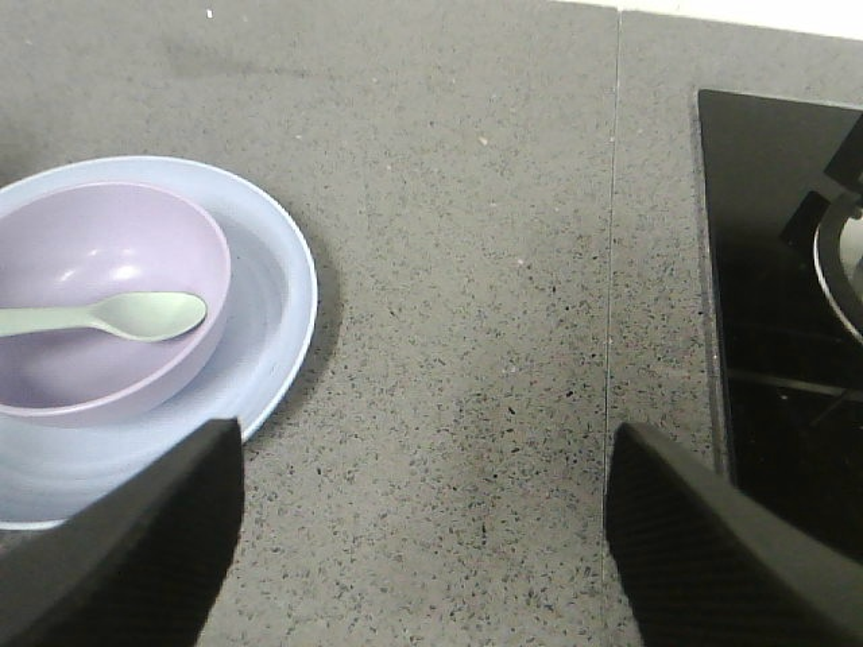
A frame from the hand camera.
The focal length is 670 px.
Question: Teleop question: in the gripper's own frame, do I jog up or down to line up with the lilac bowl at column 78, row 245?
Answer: In the gripper frame, the vertical direction toward the lilac bowl at column 78, row 245 is down.

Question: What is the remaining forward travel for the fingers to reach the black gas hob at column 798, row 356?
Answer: Approximately 230 mm.

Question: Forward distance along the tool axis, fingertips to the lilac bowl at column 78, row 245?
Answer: About 251 mm.

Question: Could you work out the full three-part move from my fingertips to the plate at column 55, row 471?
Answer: 176 mm left, 120 mm down and 168 mm forward to get there.

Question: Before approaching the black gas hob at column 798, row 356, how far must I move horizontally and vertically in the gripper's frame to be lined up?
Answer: To center the black gas hob at column 798, row 356 on the tool axis, the gripper moves 204 mm right and 92 mm down.

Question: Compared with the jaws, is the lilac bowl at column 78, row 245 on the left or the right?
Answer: Pretty sure it's left.

